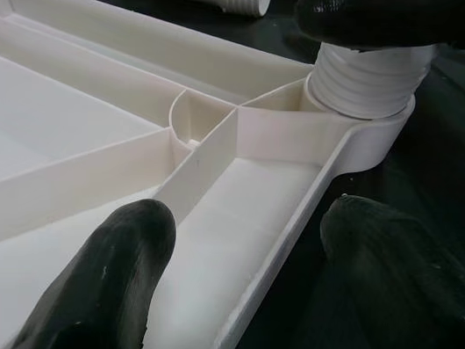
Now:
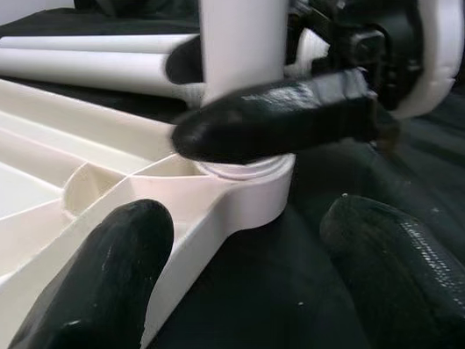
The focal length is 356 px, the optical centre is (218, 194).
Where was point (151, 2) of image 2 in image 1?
out of view
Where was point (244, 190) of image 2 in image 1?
moved
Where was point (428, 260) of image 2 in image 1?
on the gripper
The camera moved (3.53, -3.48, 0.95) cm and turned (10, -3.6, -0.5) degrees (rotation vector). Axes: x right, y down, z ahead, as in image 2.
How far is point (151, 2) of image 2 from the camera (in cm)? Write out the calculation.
In image 1: out of view, so can't triangulate
Depth ≈ 51.9 cm
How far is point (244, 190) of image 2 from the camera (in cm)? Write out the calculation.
In image 1: it moved, so can't triangulate
Depth ≈ 17.2 cm
